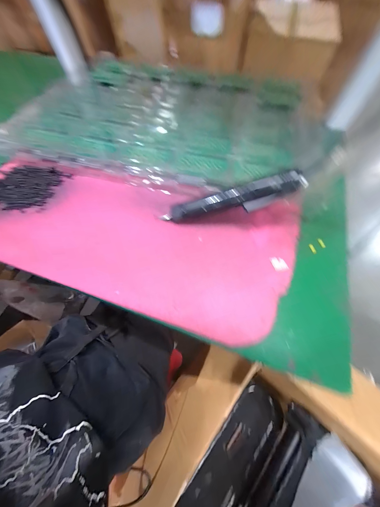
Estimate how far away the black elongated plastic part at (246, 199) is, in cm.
28.4
